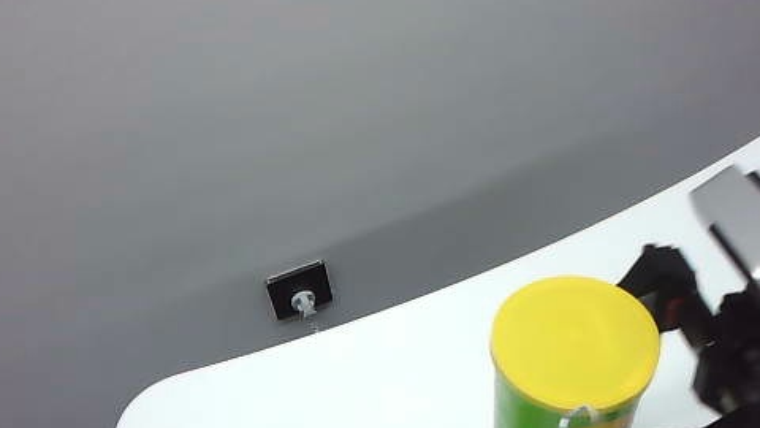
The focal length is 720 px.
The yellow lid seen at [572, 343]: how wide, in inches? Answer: 2.8 in
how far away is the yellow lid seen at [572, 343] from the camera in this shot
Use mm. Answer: 307 mm
